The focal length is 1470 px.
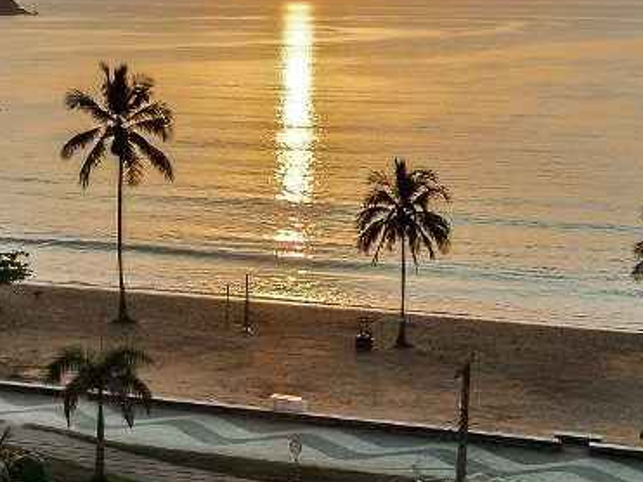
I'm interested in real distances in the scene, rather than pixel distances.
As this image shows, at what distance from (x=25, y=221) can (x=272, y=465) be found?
154 ft

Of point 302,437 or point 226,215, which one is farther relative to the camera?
point 226,215

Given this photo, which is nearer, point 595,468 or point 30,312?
point 595,468

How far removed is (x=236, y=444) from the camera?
35.4 meters

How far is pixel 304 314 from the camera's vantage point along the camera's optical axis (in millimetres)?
54374

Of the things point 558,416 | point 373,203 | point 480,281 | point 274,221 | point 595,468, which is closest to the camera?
point 595,468

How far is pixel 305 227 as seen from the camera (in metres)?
74.9

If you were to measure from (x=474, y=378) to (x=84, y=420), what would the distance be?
1363 centimetres

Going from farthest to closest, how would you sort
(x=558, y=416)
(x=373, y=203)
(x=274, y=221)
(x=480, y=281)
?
1. (x=274, y=221)
2. (x=480, y=281)
3. (x=373, y=203)
4. (x=558, y=416)

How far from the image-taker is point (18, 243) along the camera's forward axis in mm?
71997

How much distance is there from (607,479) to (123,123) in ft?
76.1

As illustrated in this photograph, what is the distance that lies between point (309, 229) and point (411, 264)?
8.85m

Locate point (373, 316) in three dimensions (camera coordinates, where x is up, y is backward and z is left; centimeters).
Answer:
(-276, -5389, -191)

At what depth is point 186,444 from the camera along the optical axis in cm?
3533

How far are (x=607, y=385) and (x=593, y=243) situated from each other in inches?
1107

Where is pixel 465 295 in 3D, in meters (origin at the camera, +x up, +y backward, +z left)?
(-2.29, -61.81, -6.04)

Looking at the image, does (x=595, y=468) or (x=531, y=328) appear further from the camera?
(x=531, y=328)

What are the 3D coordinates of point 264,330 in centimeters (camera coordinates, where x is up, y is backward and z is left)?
(-312, -5126, 200)

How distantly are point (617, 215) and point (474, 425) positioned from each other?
41516mm

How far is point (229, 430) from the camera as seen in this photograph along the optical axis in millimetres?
36374

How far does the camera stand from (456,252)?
69.8 m

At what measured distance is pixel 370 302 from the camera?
60390 millimetres

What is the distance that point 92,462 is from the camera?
33.5 metres
